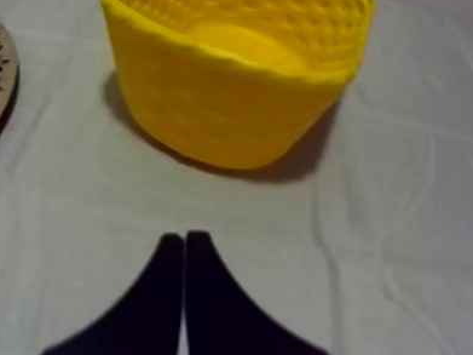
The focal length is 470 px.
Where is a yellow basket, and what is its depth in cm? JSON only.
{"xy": [238, 15], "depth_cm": 45.7}
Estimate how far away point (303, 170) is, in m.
0.360
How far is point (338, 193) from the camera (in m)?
0.350
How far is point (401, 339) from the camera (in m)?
0.268
